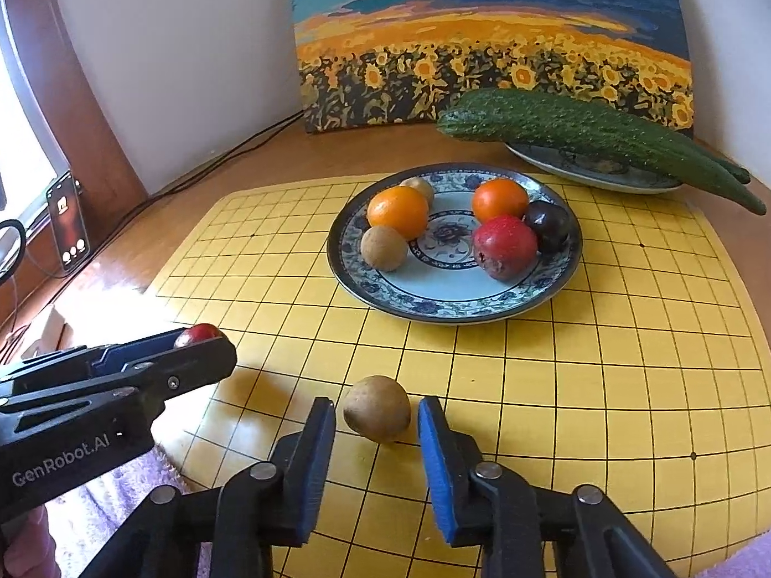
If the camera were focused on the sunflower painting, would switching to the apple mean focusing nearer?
yes
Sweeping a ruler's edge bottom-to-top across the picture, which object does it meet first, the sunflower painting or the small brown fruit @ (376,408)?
the small brown fruit
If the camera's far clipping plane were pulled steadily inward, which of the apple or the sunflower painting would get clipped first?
the sunflower painting
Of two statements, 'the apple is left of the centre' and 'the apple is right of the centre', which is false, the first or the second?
the second
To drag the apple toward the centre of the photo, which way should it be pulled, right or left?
right
